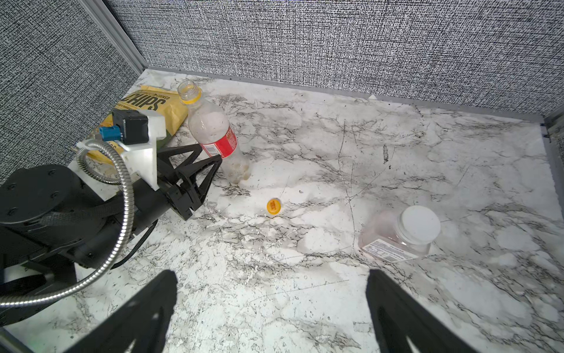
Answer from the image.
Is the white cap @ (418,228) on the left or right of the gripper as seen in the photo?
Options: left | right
right
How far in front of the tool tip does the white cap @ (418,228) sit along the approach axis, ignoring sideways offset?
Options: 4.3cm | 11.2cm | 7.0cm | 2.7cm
11.2cm
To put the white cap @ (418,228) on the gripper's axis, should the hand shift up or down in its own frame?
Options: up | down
down
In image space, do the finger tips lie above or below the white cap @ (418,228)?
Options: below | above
below
